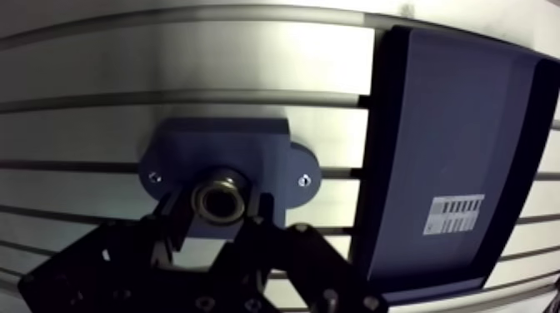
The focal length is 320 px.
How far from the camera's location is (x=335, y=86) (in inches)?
7.15

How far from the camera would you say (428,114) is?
0.184m

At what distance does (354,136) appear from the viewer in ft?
0.646

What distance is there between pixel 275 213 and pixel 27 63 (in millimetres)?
203

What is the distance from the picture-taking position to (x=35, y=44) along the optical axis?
0.525ft

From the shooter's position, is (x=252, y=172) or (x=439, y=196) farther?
(x=439, y=196)

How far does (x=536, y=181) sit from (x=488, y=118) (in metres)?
0.106

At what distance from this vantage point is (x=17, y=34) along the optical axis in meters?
0.156

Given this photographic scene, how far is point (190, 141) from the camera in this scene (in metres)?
0.171

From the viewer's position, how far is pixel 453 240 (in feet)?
0.769

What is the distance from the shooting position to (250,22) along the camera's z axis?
0.539 feet

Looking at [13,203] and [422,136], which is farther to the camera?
[13,203]

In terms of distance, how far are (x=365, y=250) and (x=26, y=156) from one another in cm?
27.5

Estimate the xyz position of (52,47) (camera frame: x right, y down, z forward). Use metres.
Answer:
(-0.149, -0.078, 0.162)

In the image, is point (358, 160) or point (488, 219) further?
point (488, 219)

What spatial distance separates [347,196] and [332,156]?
3.4cm

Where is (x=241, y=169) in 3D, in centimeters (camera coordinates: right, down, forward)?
(-2.0, 0.2, 17.9)

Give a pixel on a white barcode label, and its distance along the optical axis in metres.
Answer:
[454,214], 0.221 metres
